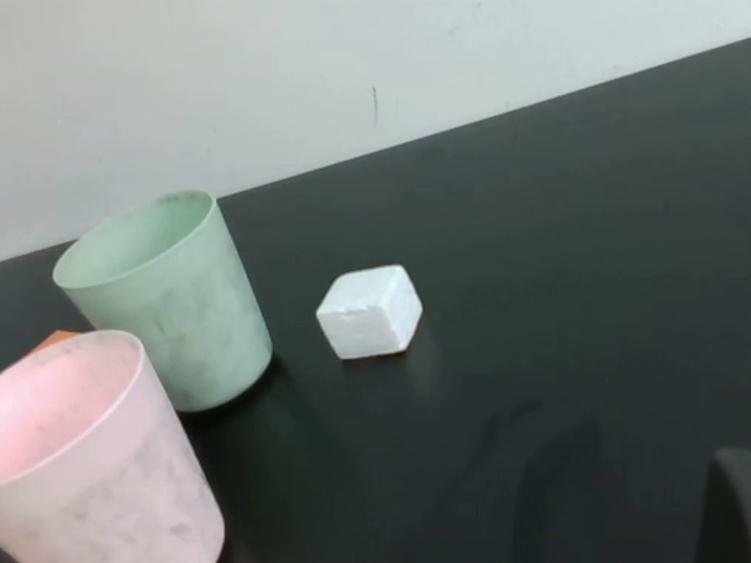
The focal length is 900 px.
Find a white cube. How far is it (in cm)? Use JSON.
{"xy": [371, 312], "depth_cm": 38.0}
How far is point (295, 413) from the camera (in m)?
0.38
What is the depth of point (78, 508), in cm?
28.3
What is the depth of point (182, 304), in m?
0.39
